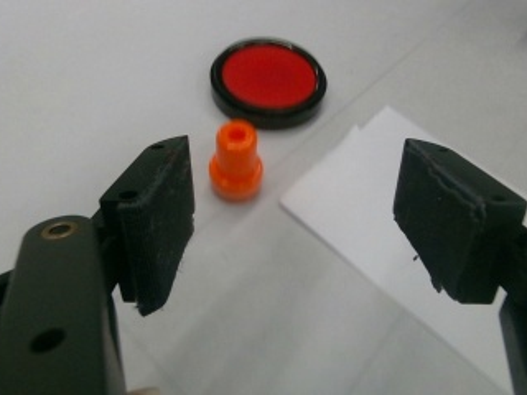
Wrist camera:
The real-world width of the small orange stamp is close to 24 mm.
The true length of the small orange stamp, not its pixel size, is 38 mm.
